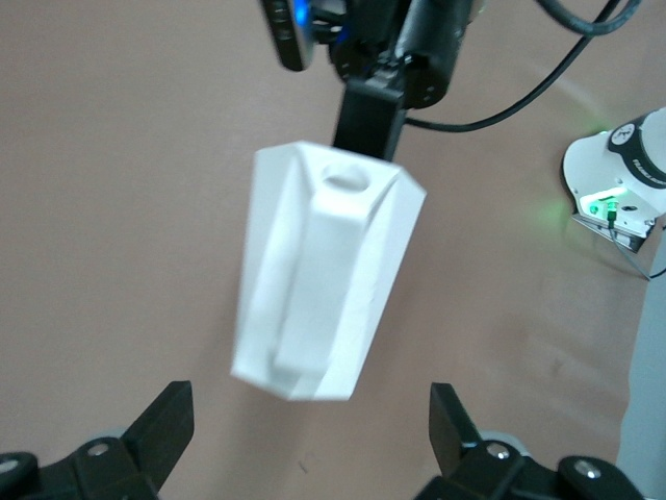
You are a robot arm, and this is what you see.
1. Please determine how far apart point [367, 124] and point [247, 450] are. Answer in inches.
18.6 inches
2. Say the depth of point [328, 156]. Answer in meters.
0.197 meters
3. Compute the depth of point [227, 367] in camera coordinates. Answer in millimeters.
551 millimeters
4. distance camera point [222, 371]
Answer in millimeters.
549 millimeters
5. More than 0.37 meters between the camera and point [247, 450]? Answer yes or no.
yes
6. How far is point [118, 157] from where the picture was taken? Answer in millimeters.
559 millimeters
